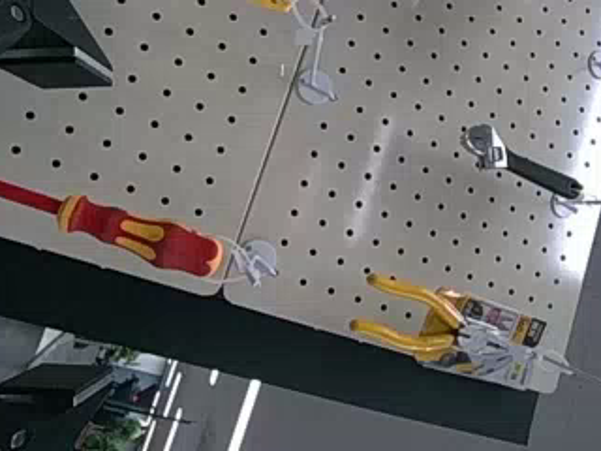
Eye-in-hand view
**Find the distance between the adjustable wrench at [530, 173] and the camera.**
39.4 cm

**Of pixel [205, 397] and the screwdriver at [139, 233], which sits deeper in the scene?**
pixel [205, 397]

**Is pixel [322, 361] or pixel [143, 153] the nearer one?**
pixel [143, 153]

**distance from the screwdriver at [139, 233] to the adjustable wrench at [530, 173]?**
35.8 cm

**Which is farther out, pixel [186, 376] or pixel [216, 162]?**
pixel [186, 376]

**What is the Euclidean distance between pixel [216, 162] and pixel [322, 361]?**
22.1 cm

